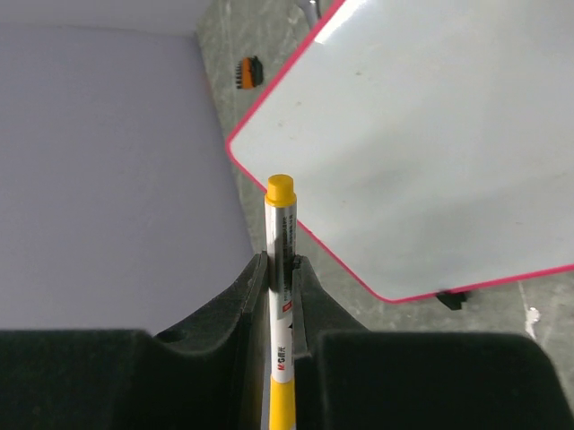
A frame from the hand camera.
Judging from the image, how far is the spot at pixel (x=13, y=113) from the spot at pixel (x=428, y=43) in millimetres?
The Euclidean distance from the spot at pixel (x=13, y=113) to the spot at pixel (x=428, y=43) measures 659 millimetres.

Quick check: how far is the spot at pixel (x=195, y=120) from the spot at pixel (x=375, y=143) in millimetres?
The actual distance between the spot at pixel (x=195, y=120) and the spot at pixel (x=375, y=143) is close to 562 millimetres.

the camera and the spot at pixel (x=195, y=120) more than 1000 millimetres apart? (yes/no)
No.

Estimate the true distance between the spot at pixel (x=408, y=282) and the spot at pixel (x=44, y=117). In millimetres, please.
The segment joining the spot at pixel (x=408, y=282) and the spot at pixel (x=44, y=117) has a length of 633 millimetres.

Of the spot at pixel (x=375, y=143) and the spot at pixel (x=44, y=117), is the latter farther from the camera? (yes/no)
Yes.

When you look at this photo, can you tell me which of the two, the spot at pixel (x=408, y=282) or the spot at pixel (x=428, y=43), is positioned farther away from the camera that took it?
Of the spot at pixel (x=408, y=282) and the spot at pixel (x=428, y=43), the more distant from the viewpoint is the spot at pixel (x=408, y=282).

